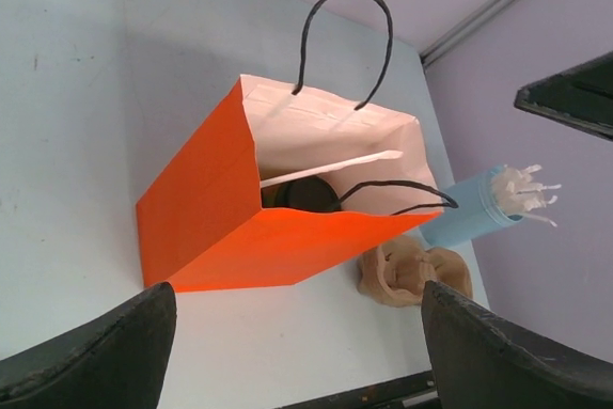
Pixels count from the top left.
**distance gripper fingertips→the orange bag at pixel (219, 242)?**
Roughly 23.8 centimeters

